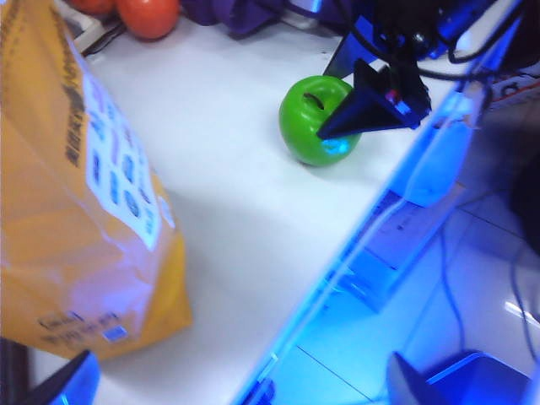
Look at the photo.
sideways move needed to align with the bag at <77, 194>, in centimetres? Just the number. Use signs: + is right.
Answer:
-7.4
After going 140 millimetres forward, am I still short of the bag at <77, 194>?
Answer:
Nope.
